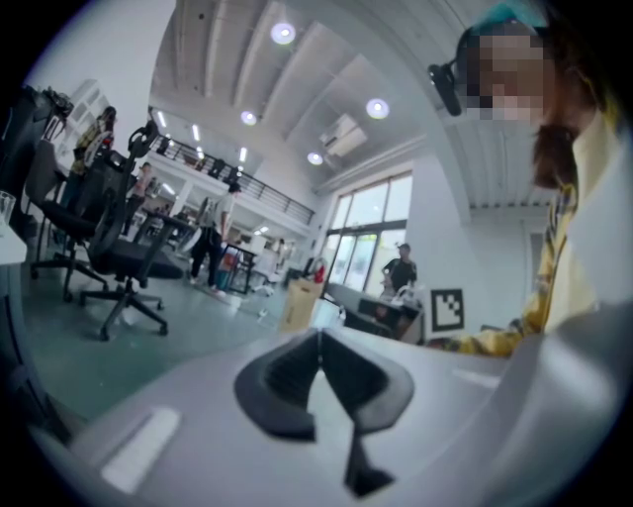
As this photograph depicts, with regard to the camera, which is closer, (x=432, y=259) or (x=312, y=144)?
(x=432, y=259)

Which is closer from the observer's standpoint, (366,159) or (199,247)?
(199,247)

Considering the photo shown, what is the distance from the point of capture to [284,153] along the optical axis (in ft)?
18.064

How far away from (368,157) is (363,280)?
400.4 centimetres

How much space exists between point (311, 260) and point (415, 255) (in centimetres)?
317.7

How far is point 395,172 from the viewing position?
150.11 inches

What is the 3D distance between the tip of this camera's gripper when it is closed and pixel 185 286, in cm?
220.1

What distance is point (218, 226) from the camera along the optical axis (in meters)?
1.764

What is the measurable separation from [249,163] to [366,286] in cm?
686.4

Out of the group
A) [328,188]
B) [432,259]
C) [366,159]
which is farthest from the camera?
[328,188]

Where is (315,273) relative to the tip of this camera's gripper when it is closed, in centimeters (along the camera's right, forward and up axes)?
(-9.7, 446.7, -56.9)

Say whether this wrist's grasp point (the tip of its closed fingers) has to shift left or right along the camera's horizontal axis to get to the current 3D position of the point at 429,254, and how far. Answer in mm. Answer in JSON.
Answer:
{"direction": "right", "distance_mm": 2015}

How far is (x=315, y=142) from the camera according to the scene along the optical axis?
4993 mm

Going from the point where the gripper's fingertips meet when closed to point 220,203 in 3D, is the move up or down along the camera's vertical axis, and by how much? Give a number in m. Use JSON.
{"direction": "up", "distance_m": 0.744}

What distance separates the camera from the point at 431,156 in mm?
2717

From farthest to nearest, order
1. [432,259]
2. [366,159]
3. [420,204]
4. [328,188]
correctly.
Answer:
1. [328,188]
2. [366,159]
3. [420,204]
4. [432,259]

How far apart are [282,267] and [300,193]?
326.4 cm

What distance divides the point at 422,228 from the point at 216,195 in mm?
6036

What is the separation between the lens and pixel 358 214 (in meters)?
4.781

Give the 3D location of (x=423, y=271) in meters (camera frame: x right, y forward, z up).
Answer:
(1.895, 2.334, -0.324)

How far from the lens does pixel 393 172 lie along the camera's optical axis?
3834 millimetres

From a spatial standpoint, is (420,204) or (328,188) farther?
(328,188)

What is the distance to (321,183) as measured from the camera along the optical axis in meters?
6.507

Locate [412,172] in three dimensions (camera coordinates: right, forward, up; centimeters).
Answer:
(238.6, 310.6, 203.7)

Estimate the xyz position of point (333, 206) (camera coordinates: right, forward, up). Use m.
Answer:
(0.641, 5.817, 1.906)

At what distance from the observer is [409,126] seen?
10.064ft

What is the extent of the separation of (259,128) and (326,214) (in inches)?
180.73
